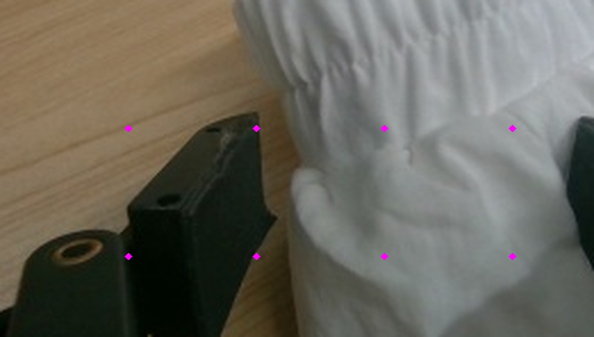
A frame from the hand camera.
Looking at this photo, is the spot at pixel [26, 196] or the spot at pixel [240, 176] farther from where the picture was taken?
spot at pixel [26, 196]

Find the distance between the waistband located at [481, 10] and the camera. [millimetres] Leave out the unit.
96

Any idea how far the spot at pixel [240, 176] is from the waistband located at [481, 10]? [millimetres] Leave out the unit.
59

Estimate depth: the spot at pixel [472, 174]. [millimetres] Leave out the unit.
88

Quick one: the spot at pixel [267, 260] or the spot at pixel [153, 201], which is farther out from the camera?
spot at pixel [267, 260]

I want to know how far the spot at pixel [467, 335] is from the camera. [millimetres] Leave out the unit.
82

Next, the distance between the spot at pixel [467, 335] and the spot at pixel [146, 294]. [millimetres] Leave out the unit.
51

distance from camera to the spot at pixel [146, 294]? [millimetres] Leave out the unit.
75

